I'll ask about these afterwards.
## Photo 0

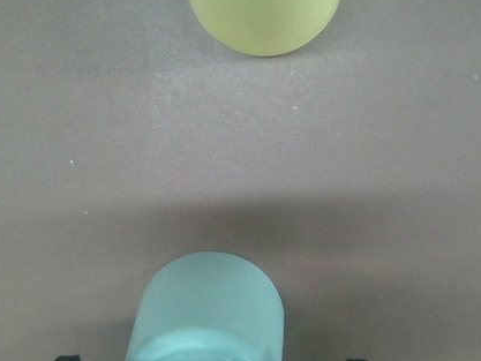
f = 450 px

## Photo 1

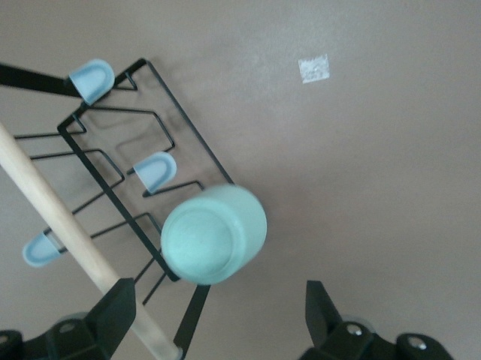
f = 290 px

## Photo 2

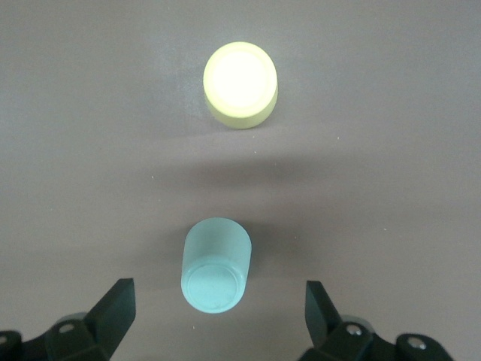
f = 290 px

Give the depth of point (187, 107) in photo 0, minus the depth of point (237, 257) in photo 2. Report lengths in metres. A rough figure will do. -0.04 m
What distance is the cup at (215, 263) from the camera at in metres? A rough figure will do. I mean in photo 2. About 0.25 m
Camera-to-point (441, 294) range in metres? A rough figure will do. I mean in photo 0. About 0.22 m
